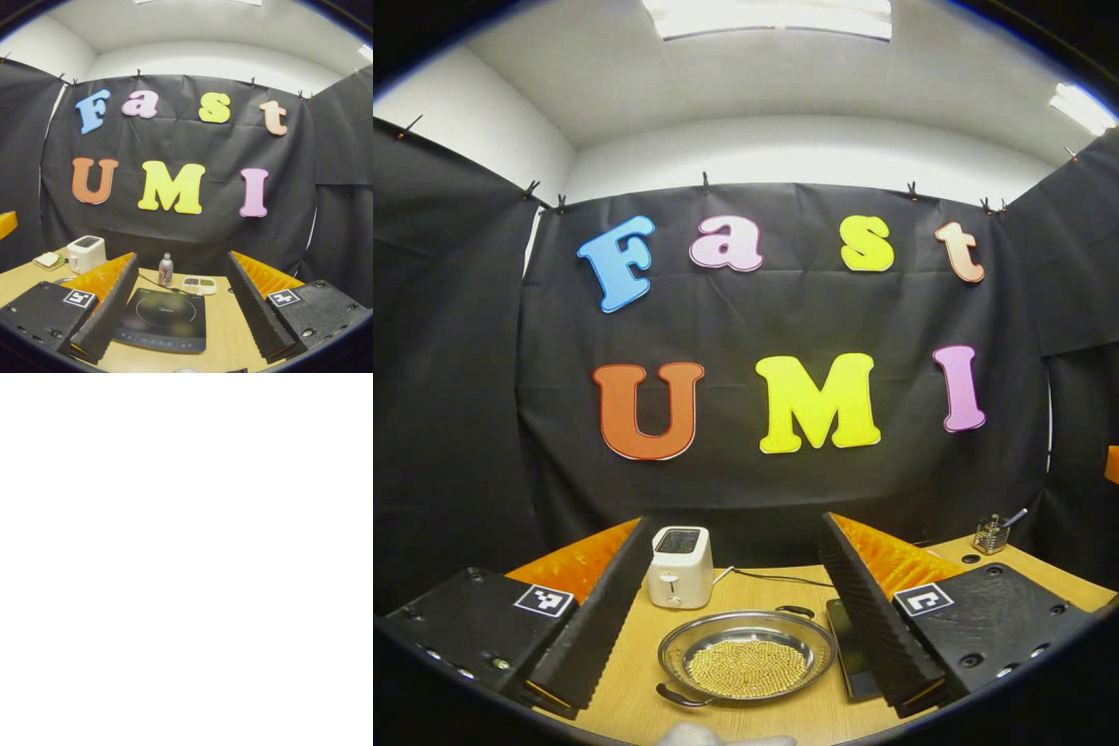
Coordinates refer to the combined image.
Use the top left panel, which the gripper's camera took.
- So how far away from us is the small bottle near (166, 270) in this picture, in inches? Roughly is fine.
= 26
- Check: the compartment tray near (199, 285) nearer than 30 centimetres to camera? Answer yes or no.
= No
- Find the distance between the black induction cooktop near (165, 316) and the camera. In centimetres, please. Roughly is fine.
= 40
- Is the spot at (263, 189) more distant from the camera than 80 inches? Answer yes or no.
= No
